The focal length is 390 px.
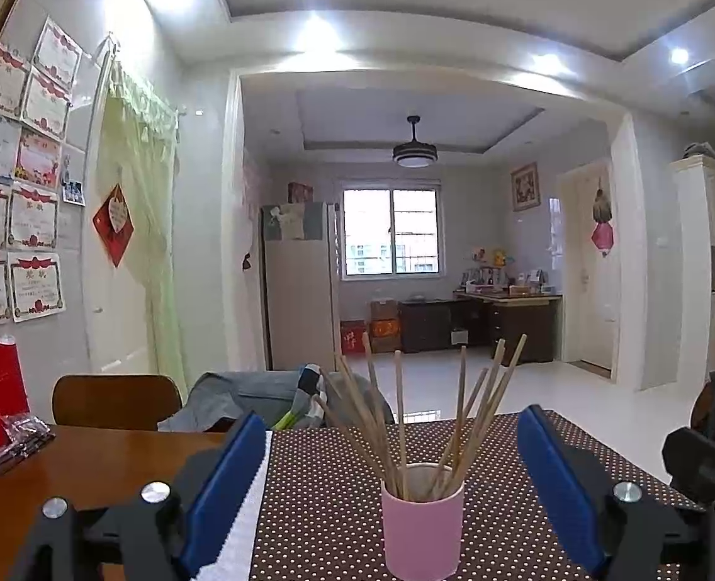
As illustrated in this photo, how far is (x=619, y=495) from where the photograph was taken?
0.06 meters

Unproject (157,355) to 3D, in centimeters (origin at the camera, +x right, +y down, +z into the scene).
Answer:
(-123.7, 38.0, 214.1)

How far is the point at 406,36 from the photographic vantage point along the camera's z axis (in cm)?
214.3

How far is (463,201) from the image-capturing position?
5168mm

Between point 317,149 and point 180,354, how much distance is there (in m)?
3.27

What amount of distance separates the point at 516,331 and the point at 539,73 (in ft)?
8.51

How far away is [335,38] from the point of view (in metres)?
2.17

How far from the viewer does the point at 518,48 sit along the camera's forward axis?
213.7 centimetres

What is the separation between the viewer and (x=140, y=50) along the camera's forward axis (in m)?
1.53

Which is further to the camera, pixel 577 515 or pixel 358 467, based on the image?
pixel 358 467

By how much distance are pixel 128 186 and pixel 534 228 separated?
13.935 feet

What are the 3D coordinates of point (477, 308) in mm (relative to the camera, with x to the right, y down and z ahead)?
(1522, 218, 4775)

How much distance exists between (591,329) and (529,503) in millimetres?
3712

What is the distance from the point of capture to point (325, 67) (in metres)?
2.33

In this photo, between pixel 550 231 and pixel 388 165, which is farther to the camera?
pixel 388 165

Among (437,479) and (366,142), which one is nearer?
(437,479)

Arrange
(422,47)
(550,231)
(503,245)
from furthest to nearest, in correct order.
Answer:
(503,245), (550,231), (422,47)

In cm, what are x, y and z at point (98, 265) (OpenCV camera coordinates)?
(-122.4, -13.0, 153.0)

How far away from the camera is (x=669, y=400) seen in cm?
223.9

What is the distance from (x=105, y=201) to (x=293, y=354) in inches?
101.95

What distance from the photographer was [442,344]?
189.66 inches

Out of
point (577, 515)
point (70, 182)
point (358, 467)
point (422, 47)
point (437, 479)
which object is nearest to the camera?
point (577, 515)

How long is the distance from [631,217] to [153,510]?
354.4cm
